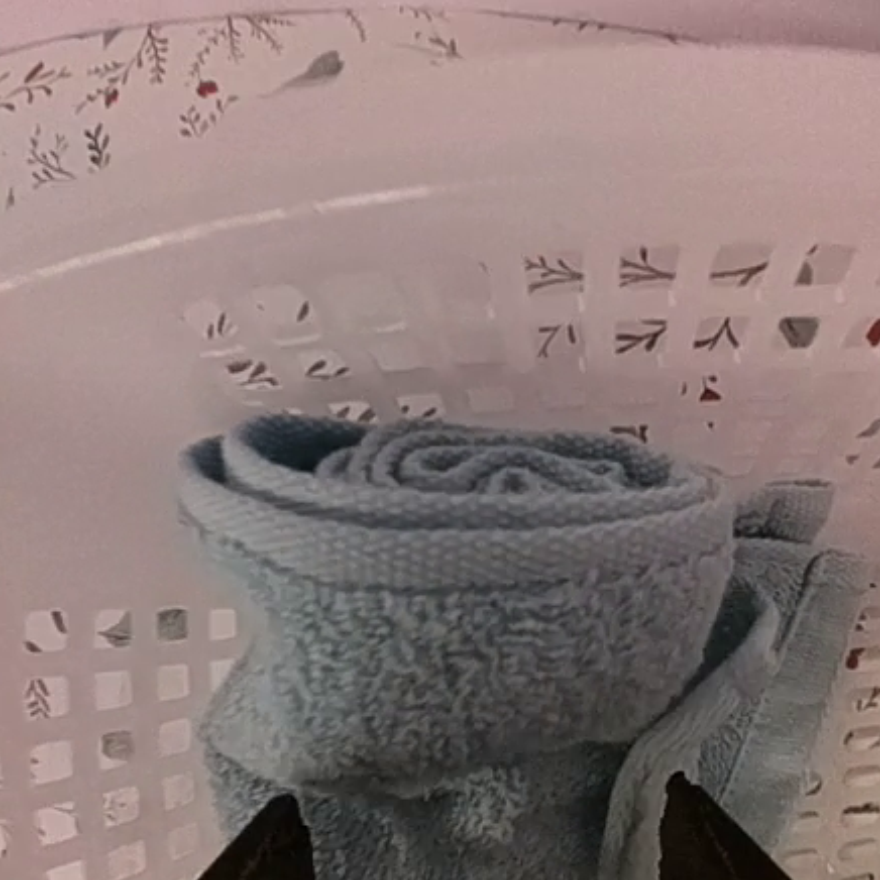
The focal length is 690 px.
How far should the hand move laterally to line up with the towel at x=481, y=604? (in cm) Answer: left: 0.1 cm
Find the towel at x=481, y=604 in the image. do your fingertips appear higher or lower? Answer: lower
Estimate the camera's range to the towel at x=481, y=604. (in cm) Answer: 7.4 cm
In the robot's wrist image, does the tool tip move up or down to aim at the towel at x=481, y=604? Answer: up
